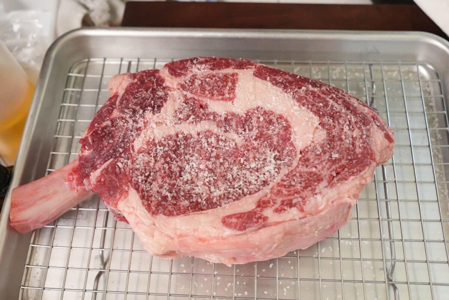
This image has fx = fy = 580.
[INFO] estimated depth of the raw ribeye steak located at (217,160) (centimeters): 40
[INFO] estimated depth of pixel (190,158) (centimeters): 40
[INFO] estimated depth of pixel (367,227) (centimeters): 44
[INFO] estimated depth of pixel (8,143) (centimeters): 48
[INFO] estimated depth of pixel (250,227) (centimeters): 37
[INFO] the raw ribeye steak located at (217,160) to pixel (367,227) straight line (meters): 0.13
